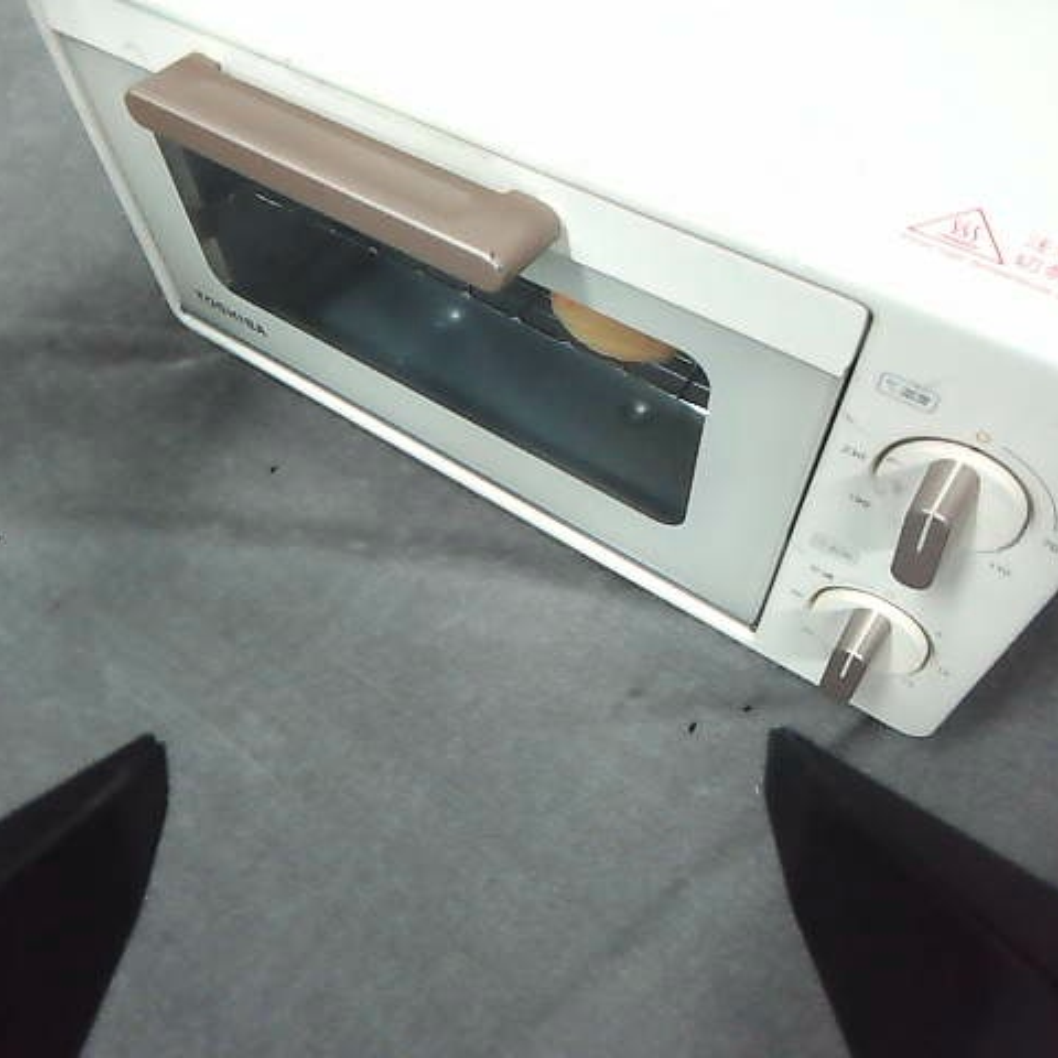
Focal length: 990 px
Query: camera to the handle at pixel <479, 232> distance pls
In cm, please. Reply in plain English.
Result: Depth: 24.9 cm.
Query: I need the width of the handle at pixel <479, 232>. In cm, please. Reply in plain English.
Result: Close to 2.4 cm.
